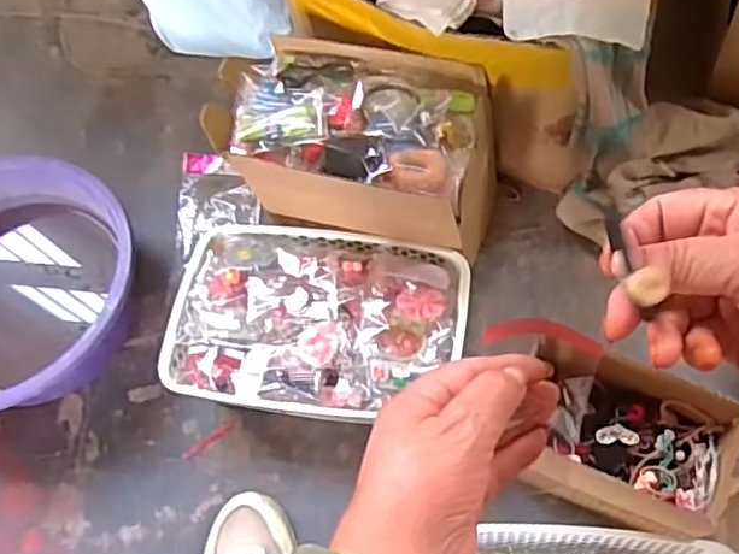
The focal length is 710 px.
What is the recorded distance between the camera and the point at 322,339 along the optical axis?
72.8cm

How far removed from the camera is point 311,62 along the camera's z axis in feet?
2.44

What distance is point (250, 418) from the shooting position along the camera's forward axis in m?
0.82

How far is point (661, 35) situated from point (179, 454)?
0.87m

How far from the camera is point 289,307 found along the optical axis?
75.9 cm

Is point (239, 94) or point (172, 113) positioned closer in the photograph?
point (239, 94)

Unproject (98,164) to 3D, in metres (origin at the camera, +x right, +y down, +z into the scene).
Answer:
(-0.339, -0.143, 1.002)

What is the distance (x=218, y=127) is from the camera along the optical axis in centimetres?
73.6

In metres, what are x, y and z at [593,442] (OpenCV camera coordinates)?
(0.215, 0.159, 0.651)

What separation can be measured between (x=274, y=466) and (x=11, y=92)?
645 mm

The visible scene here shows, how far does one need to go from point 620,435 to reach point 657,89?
642 millimetres

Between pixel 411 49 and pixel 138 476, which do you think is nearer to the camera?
pixel 411 49

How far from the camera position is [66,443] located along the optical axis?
84.8 cm

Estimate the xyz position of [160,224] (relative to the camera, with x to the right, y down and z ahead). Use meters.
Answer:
(-0.254, -0.064, 0.960)

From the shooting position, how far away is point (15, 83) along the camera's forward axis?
1077 mm

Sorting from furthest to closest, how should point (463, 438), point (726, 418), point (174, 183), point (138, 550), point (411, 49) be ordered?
point (174, 183)
point (138, 550)
point (411, 49)
point (726, 418)
point (463, 438)

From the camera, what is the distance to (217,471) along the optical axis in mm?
808

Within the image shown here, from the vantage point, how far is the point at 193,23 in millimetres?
1004

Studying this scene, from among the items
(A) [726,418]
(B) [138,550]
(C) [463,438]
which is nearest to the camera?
(C) [463,438]

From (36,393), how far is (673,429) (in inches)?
25.08

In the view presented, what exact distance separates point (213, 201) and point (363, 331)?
328 millimetres

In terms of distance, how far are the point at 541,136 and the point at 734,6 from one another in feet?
0.86

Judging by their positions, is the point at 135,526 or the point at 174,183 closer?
the point at 135,526
